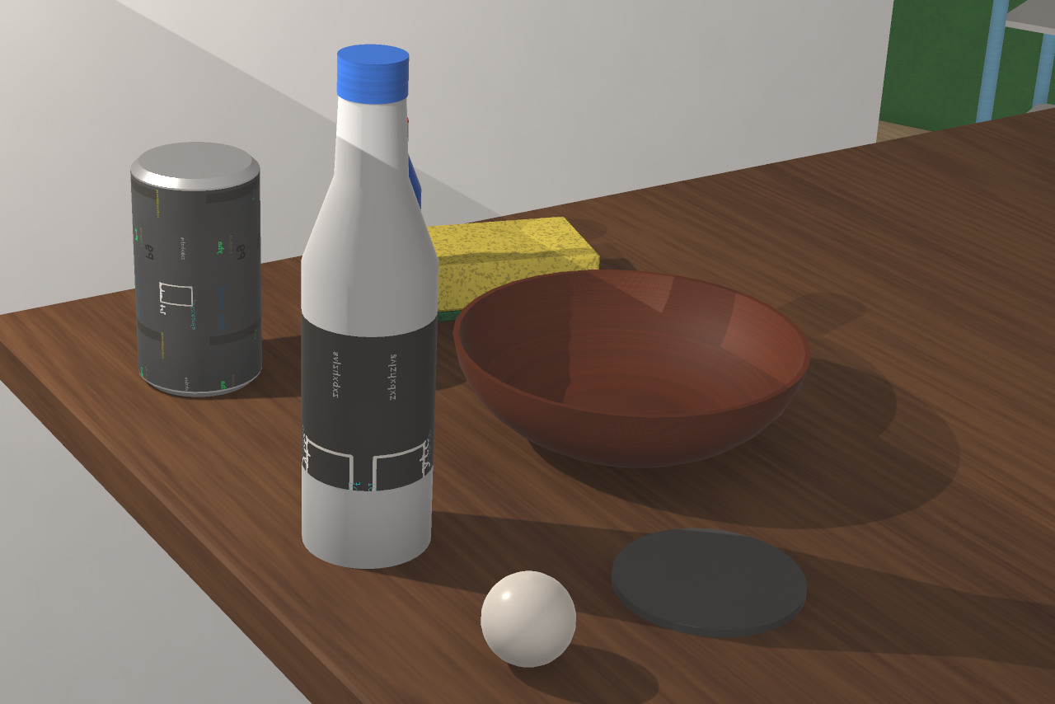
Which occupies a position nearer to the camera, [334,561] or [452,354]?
[334,561]

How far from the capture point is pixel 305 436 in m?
0.885

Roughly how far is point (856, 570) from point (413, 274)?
0.251 metres

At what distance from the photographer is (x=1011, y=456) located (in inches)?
40.36

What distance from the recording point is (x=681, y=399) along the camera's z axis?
105.8 centimetres

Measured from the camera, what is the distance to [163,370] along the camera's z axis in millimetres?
1037

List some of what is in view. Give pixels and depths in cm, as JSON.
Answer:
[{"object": "coaster", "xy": [709, 582], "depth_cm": 88.9}, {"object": "ball", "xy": [528, 619], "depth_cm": 80.5}]

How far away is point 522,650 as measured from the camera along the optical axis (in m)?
0.808

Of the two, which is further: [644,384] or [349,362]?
[644,384]

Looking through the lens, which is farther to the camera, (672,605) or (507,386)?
(507,386)

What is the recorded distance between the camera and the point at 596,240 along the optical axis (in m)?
1.278

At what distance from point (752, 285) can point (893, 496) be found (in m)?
0.270

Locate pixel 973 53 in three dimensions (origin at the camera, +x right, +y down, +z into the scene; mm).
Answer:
(942, -629, 4171)

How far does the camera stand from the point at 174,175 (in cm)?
99.8

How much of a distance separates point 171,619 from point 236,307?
67.6cm

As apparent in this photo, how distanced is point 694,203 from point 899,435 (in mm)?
352

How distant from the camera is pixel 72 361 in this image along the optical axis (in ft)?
3.534

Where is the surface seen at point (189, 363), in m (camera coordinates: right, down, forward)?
(-0.177, 0.006, 1.032)
